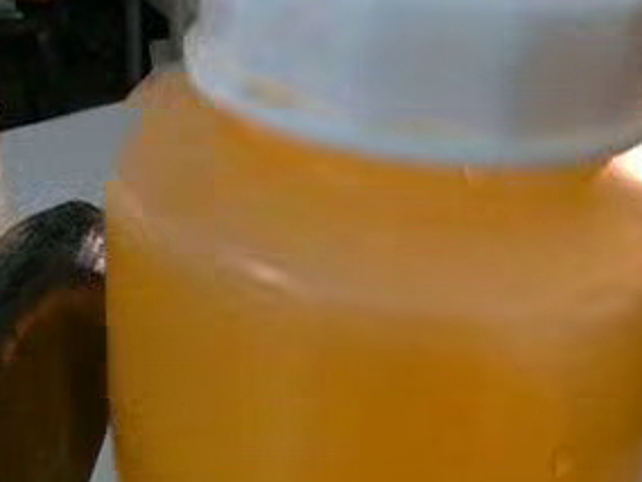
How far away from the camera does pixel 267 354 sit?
66 mm

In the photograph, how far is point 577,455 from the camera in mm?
73

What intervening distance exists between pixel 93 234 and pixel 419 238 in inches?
1.70

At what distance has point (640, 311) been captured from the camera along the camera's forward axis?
6.9 cm

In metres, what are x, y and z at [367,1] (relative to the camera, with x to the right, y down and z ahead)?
(0.003, -0.016, 0.059)

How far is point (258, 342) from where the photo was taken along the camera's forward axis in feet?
0.21

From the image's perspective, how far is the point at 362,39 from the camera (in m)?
0.06

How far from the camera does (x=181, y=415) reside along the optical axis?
0.243 feet

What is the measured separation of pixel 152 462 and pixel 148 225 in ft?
0.07

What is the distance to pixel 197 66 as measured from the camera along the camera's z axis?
2.77 inches

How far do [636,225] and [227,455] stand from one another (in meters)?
0.04

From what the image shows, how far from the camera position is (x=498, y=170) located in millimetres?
65

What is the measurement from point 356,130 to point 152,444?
0.110 ft

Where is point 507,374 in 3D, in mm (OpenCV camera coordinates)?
(13, 10, 65)

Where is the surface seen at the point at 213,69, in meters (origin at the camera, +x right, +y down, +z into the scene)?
(-0.008, -0.013, 0.068)

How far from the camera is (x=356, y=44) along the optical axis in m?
0.06

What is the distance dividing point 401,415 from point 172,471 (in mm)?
23
